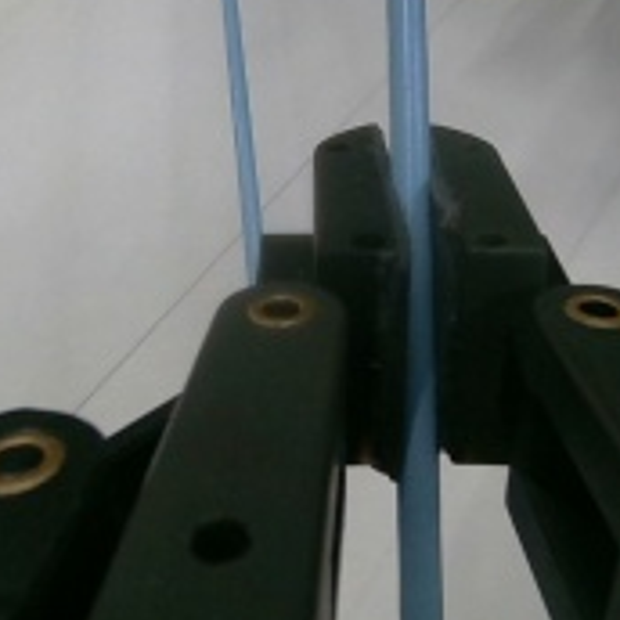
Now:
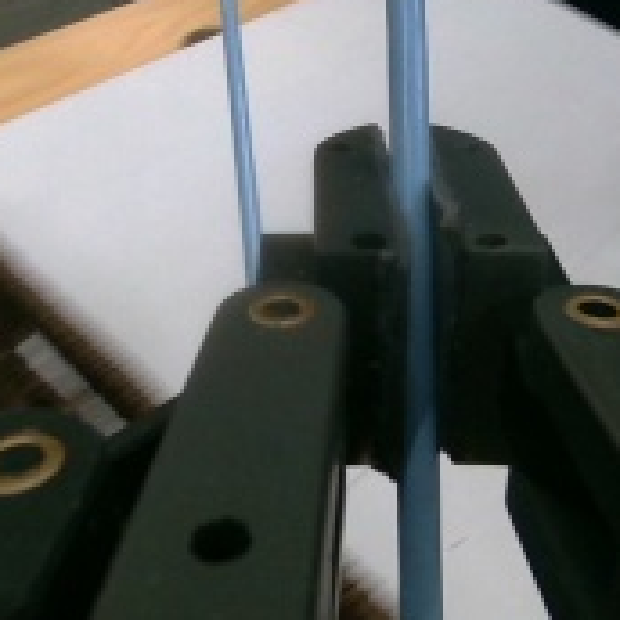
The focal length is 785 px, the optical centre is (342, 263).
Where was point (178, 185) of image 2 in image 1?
out of view
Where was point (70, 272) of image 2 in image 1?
out of view
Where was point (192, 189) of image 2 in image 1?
out of view
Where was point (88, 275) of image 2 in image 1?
out of view
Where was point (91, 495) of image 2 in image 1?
on the gripper
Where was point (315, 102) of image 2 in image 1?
out of view
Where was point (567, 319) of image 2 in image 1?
on the gripper
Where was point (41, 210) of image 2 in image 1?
out of view
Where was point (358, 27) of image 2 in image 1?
out of view
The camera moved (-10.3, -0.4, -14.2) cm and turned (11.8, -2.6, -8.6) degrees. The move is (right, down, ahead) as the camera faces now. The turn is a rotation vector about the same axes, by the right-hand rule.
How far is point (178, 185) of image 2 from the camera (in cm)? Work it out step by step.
Match in image 1: out of view, so can't triangulate
Estimated depth ~ 44.1 cm
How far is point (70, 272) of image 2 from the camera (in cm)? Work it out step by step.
Match in image 1: out of view, so can't triangulate
Estimated depth ~ 38.7 cm
